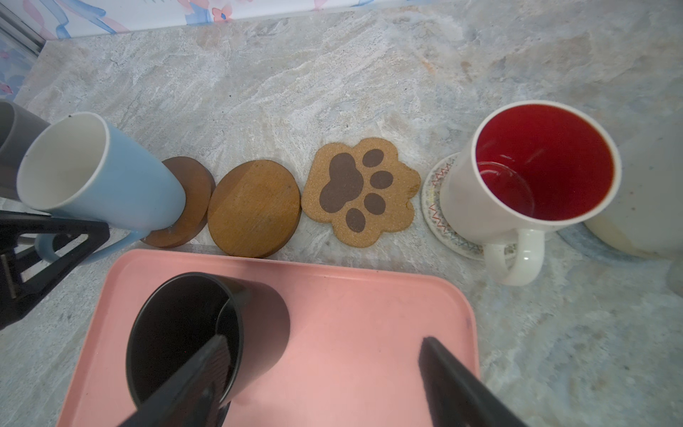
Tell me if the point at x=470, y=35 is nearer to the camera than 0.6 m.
Yes.
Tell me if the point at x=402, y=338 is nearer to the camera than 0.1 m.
No.
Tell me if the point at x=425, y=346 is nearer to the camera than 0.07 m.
No.
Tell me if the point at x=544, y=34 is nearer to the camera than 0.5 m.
Yes.
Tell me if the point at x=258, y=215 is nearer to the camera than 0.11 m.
No.
